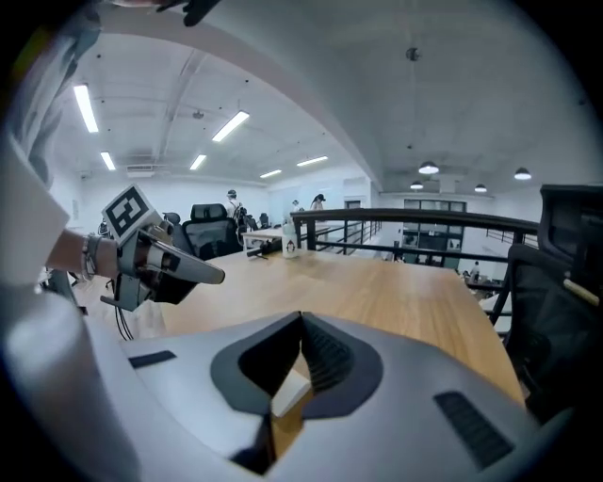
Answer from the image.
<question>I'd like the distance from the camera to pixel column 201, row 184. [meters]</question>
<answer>About 4.72 m.</answer>
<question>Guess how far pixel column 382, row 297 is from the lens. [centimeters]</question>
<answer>Depth: 36 cm.</answer>
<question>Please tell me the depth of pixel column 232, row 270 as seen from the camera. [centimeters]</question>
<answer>Looks like 61 cm.</answer>
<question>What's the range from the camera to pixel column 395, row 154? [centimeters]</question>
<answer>378 cm, roughly.</answer>
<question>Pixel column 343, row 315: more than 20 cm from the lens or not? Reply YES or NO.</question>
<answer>YES</answer>
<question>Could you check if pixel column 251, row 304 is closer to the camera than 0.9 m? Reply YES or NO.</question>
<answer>YES</answer>
